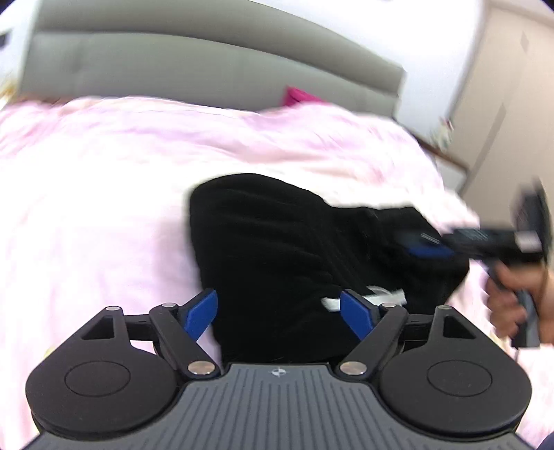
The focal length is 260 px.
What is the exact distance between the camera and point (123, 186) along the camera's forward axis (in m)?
0.31

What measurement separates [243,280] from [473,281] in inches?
18.84

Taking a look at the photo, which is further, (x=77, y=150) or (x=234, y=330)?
(x=77, y=150)

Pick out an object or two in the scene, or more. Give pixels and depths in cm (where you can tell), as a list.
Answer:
- pale drawstring [381, 297]
- pants [294, 249]: 23.4 cm
- grey headboard [194, 69]: 78.2 cm

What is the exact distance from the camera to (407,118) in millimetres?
1455

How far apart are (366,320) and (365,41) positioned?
1.50m

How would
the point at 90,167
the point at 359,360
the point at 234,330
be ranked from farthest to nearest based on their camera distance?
the point at 90,167, the point at 234,330, the point at 359,360

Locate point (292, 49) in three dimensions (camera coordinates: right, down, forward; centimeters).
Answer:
(5.9, -75.3, 88.5)

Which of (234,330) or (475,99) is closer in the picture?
(234,330)

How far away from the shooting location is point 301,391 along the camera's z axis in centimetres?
5.2

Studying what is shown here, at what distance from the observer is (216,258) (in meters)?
0.22

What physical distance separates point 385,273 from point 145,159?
1.350 ft

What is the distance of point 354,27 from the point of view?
100.1cm

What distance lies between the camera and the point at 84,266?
0.682ft

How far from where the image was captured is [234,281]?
21.4cm

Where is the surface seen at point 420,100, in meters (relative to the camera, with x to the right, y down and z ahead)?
(0.961, -0.873, 1.387)

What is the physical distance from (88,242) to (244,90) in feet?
2.76

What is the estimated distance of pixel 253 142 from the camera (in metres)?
0.49
